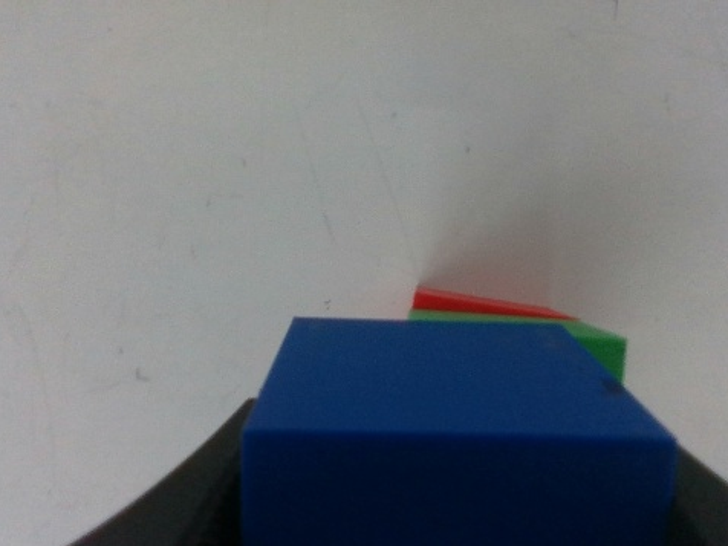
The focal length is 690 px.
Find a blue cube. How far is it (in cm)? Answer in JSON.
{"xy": [459, 436], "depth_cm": 8.5}
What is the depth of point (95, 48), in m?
0.247
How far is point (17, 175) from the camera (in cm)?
24.6
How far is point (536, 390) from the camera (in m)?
0.103
